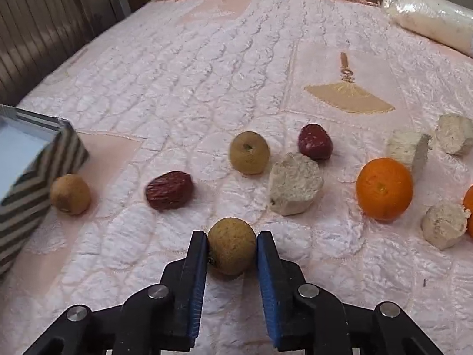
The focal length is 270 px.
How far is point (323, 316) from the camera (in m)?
0.066
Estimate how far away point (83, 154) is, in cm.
18.6
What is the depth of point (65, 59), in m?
0.498
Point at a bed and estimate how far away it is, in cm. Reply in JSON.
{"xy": [181, 72], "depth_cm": 25.2}
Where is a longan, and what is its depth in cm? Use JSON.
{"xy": [232, 245], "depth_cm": 11.1}
